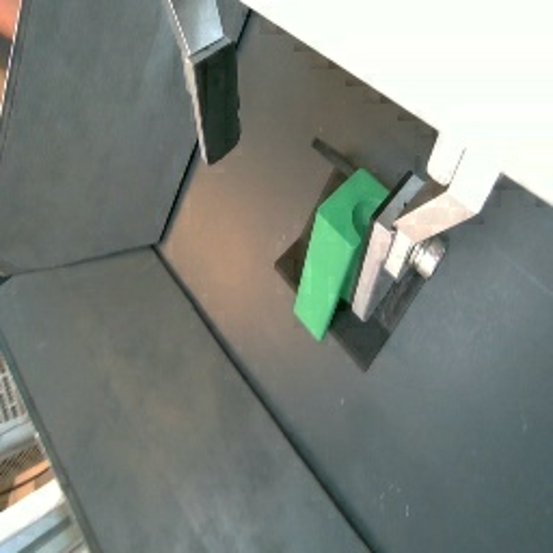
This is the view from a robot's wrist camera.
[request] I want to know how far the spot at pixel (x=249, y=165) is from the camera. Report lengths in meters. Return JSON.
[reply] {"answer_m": 0.399}
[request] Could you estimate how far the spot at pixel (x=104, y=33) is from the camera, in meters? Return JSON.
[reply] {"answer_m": 0.373}
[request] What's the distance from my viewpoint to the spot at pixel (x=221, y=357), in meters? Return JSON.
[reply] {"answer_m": 0.422}
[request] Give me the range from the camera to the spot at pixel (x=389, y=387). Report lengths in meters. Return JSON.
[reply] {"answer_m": 0.334}
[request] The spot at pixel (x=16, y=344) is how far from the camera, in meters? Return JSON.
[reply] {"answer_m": 0.421}
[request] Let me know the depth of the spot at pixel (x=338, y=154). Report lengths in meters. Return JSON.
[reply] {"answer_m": 0.285}
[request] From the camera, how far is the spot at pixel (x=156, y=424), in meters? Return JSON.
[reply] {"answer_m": 0.390}
